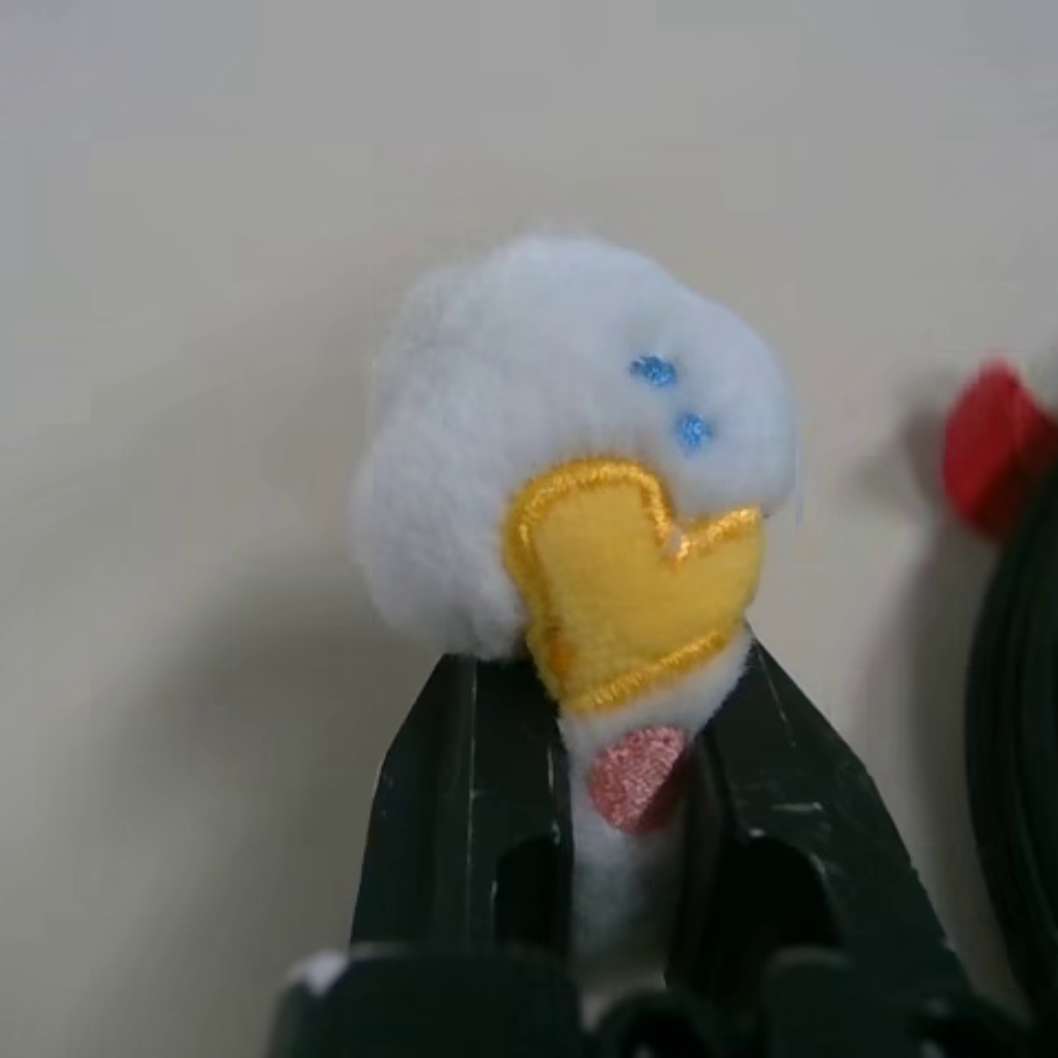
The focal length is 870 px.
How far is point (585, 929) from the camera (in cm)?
7.1
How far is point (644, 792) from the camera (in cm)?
6.9
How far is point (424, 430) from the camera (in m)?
0.072
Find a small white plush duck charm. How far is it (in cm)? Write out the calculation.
Pixel: (580, 463)
Opposite edges: (355, 537), (748, 646)
Apparent size = √((748 − 355)² + (646 − 537)²) = 408 px
True size ≈ 3.5 cm
Distance from the camera = focal length × true size / apparent size = 870 × 3.5 / 408 = 7.5 cm
